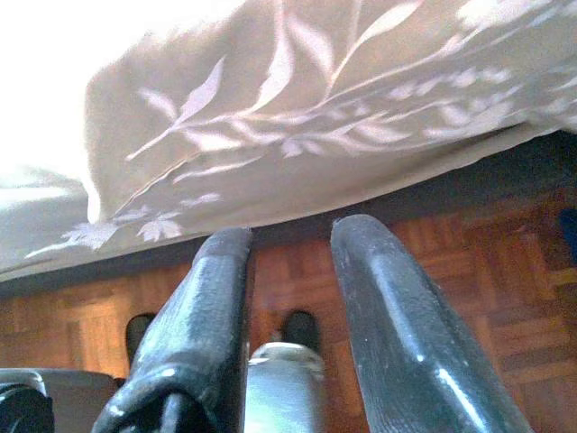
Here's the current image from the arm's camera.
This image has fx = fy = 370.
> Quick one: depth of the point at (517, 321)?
668 mm.
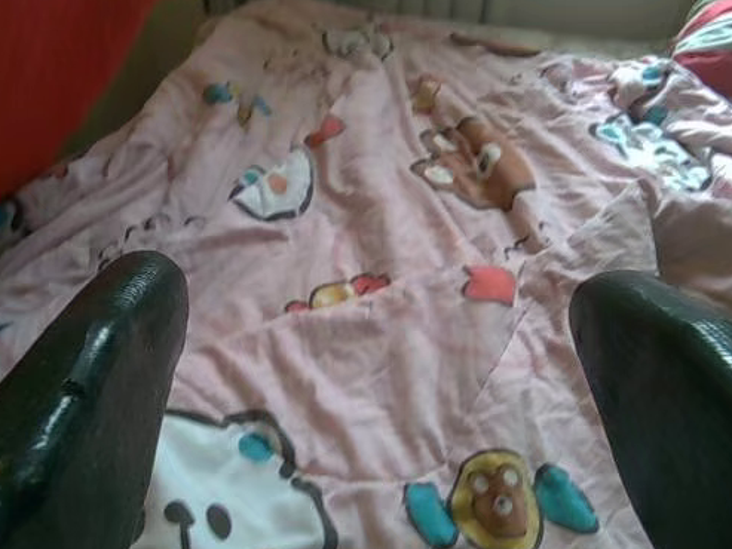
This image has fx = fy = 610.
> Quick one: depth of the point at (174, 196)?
667 mm.
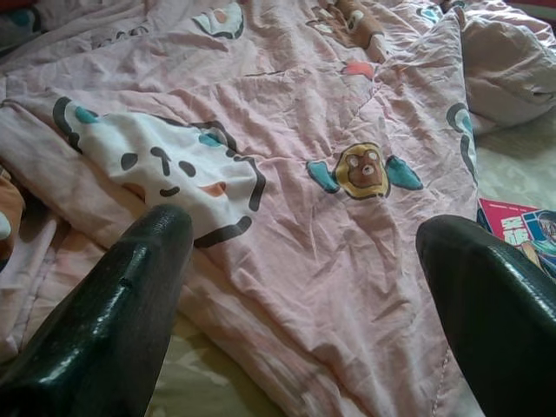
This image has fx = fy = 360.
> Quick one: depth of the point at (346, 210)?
348 mm.
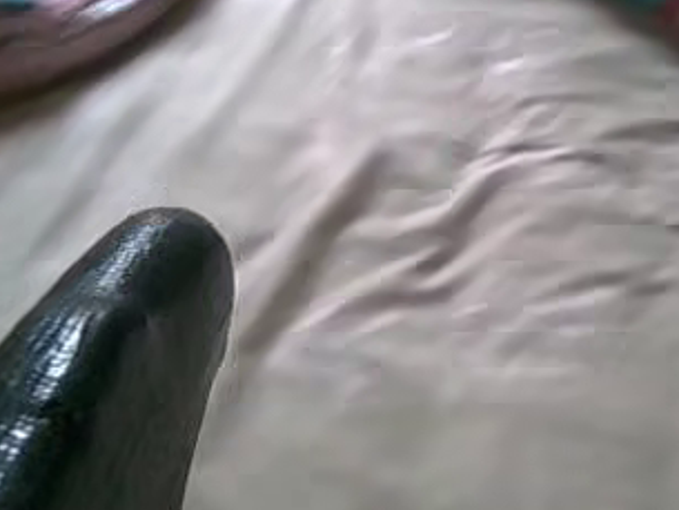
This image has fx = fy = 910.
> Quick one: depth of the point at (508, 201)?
654 mm.
